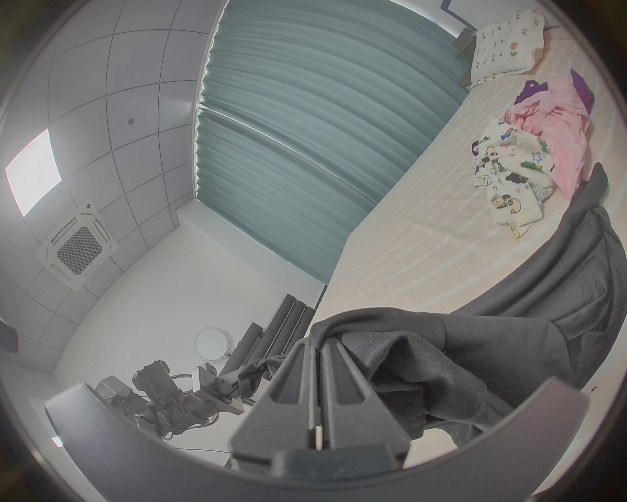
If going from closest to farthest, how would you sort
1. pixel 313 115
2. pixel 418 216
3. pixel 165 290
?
pixel 418 216, pixel 313 115, pixel 165 290

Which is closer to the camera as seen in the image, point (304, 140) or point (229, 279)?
point (304, 140)

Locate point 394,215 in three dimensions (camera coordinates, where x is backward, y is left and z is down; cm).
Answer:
(-81.8, -42.3, -18.4)

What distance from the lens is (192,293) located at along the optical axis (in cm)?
219.2

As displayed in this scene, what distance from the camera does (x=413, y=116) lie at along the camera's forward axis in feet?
3.34

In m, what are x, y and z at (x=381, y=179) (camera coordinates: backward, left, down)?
(-1.480, -0.655, -0.690)

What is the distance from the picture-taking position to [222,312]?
224.4 centimetres

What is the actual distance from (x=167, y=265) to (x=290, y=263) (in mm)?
2076

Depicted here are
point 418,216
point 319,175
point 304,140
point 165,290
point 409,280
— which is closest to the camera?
point 409,280

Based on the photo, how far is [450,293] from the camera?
10.98 inches

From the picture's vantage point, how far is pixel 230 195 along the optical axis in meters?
2.35

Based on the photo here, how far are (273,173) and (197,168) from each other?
1.50 m

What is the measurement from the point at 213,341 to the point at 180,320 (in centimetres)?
58.0

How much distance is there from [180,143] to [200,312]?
7.884 feet

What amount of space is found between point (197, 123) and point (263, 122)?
45.08 inches

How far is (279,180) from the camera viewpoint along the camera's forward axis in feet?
6.25

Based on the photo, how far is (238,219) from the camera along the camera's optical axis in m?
2.63

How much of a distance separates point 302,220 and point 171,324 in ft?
7.80

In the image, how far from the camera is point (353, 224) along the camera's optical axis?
6.320 feet

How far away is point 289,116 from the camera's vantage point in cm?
137.0

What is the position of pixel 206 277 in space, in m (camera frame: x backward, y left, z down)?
(-2.403, 1.682, 0.410)

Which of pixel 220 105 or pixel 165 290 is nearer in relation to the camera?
pixel 220 105

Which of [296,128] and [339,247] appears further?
[339,247]
